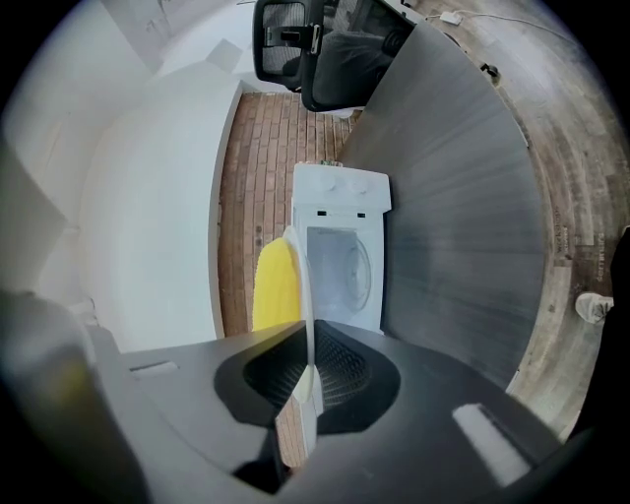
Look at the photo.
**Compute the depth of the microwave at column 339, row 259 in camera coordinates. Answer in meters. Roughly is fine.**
0.57 m

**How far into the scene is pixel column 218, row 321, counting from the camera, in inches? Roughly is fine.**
26 in

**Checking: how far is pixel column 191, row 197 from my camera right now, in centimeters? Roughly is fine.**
59 cm

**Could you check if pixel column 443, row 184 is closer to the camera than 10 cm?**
no

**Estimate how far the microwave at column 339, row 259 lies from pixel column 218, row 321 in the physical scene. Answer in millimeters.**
700 mm

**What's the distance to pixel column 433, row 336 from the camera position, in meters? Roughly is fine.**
0.21 m

